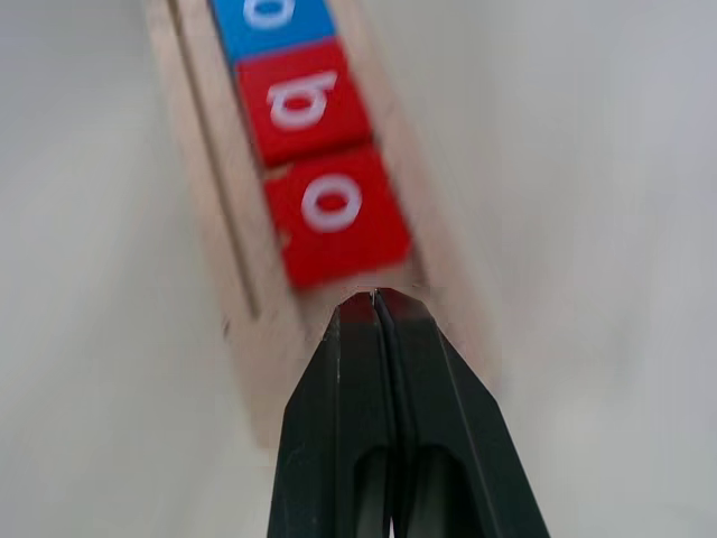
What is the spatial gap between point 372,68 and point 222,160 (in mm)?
47

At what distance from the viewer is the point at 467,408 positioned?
0.210ft

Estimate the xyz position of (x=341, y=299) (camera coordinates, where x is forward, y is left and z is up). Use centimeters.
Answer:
(10.2, 0.3, -0.7)

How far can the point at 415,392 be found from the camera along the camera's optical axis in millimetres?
62

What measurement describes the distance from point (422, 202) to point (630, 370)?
0.075 m

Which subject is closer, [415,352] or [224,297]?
[415,352]

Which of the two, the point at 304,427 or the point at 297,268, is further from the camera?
the point at 297,268

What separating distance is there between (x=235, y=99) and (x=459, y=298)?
3.06 inches

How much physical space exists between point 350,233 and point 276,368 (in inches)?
1.37

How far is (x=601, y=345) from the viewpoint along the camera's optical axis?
12.3cm

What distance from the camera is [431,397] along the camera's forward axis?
6.2 cm

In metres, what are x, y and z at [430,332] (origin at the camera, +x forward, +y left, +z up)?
(0.074, -0.013, -0.010)

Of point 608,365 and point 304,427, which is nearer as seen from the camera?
point 304,427

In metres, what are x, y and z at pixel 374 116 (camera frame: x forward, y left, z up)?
(0.113, -0.006, 0.039)

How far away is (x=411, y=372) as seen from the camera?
65 mm

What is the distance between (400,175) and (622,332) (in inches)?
3.06

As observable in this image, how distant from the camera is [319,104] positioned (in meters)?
0.112

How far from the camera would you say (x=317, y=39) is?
119 mm

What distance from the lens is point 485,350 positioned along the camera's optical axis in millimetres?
107

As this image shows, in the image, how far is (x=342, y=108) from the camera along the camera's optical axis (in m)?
0.111
